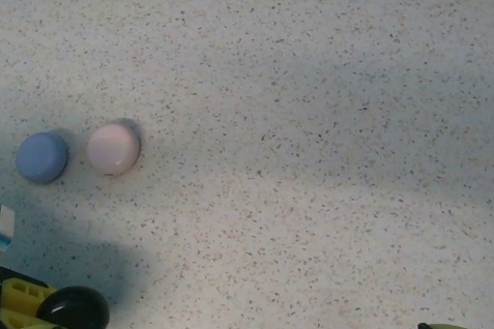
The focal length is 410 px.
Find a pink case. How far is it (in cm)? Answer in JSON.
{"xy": [114, 147], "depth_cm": 35.9}
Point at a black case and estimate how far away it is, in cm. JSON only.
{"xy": [74, 312], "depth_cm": 27.4}
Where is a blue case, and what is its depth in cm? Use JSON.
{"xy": [40, 158], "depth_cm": 37.5}
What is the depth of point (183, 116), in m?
0.374
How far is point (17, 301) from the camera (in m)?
0.271
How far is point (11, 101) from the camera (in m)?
0.428
